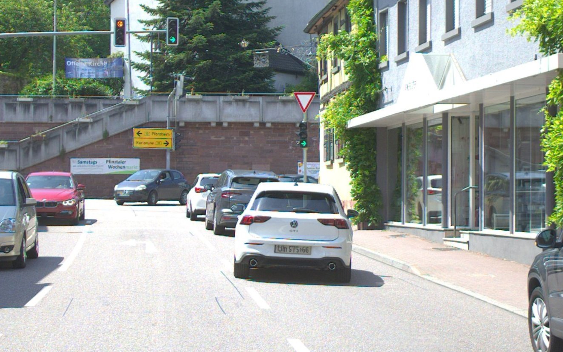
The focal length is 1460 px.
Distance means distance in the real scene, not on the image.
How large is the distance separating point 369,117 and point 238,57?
44.0 metres

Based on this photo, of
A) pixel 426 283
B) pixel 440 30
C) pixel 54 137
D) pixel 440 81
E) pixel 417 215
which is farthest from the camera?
pixel 54 137

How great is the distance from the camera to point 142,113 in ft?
243

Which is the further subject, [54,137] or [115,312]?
[54,137]

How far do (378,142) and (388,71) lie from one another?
1796 millimetres

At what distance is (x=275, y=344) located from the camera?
13311 mm

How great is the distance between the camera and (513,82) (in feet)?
74.9

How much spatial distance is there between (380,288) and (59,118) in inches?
2268

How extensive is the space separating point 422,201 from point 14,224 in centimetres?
1554

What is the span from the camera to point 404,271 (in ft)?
81.5

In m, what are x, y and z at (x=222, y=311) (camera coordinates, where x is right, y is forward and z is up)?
(-0.66, 16.27, -1.50)

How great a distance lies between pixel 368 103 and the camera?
3693 centimetres

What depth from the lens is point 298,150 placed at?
7513 centimetres

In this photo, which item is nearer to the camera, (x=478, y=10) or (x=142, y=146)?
(x=478, y=10)

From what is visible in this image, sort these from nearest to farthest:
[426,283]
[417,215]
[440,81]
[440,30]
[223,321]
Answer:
1. [223,321]
2. [426,283]
3. [440,81]
4. [440,30]
5. [417,215]

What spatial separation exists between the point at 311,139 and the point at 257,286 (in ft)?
181

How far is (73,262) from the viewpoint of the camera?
2490 cm

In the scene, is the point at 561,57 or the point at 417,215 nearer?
the point at 561,57

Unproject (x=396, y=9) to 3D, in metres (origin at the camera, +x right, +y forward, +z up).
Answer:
(2.86, 36.37, 4.09)

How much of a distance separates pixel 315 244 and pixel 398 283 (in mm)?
1657

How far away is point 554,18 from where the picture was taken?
21411 mm

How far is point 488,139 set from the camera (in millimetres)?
30529

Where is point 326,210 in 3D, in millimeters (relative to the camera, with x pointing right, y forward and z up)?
(638, 20914, -493)
